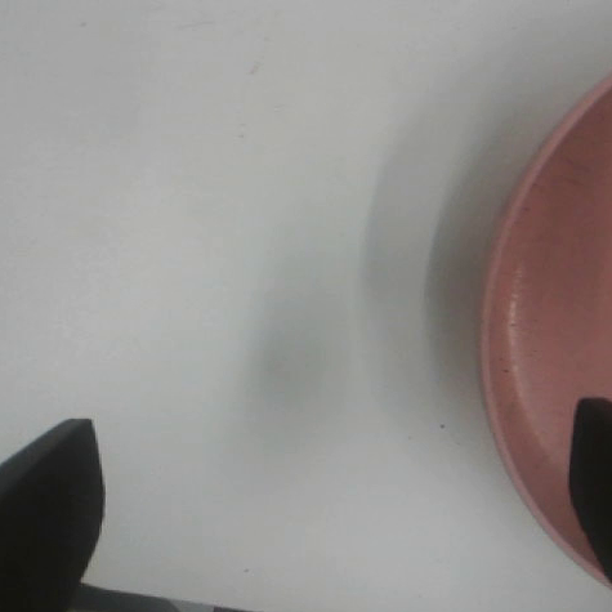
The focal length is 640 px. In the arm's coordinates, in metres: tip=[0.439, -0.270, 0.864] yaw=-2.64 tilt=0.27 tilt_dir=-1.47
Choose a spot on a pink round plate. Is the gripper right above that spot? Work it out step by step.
Pink round plate: pixel (583, 295)
Where the gripper would land: (287, 339)
Gap right in the picture ≈ 0.106 m
Gap up in the picture ≈ 0.016 m
Picture right, in the arm's axes = (cos(yaw), sin(yaw)) = (cos(-2.64), sin(-2.64)) = (-0.877, -0.481)
Picture up, in the arm's axes = (-sin(yaw), cos(yaw)) = (0.481, -0.877)
Move = gap right × picture right + gap up × picture up = 0.106 × (-0.877, -0.481) + 0.016 × (0.481, -0.877) = (-0.085, -0.065) m
Target = tip + move = (0.439, -0.270) + (-0.085, -0.065) = (0.354, -0.335) m
Length of the move = √((-0.085)² + (-0.065)²) = 0.107 m
Lined up (within 0.02 m)? 0.107 ≥ 0.02, so no
